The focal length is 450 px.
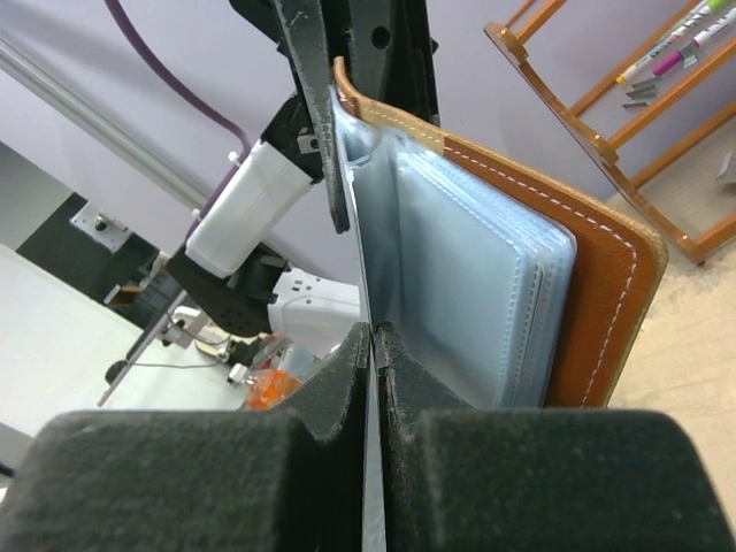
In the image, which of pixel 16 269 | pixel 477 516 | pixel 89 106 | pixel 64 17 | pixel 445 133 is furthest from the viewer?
pixel 16 269

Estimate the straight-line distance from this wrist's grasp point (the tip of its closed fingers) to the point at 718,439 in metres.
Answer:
0.371

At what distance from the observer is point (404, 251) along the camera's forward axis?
16.0cm

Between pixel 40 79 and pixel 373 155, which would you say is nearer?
pixel 373 155

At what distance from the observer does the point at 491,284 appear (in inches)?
4.29

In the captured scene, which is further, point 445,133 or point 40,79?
point 40,79

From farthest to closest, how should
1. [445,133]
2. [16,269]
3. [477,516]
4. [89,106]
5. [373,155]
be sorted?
[16,269]
[89,106]
[373,155]
[445,133]
[477,516]

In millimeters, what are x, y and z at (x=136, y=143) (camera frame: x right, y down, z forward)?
(-371, -215, 693)

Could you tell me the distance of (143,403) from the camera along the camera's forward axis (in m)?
2.588

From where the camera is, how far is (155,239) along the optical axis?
100.3 cm

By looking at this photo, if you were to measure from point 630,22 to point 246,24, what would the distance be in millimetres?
482

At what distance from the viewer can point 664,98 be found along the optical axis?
1.381ft

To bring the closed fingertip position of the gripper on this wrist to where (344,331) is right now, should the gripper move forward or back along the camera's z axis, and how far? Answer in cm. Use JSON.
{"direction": "forward", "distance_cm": 35.6}

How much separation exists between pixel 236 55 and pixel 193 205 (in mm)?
245

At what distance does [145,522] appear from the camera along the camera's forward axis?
0.030 meters

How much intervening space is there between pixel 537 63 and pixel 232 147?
45.3cm

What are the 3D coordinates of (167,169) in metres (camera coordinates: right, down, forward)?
(-0.330, -0.178, 0.710)

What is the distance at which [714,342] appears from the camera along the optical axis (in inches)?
16.25

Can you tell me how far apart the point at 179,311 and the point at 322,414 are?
123.7cm

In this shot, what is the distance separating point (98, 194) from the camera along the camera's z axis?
979mm

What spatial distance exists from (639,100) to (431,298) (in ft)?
1.452

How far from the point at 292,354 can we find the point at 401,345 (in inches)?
54.63

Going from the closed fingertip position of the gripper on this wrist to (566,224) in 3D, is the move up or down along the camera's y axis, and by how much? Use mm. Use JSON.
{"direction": "up", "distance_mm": 28}

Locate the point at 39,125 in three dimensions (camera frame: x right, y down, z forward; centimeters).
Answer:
(-66.3, -30.8, 88.0)

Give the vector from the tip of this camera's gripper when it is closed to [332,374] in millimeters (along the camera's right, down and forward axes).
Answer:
(-8, 4, -52)

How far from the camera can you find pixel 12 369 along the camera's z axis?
2.335 meters

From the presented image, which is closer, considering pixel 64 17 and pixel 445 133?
pixel 445 133
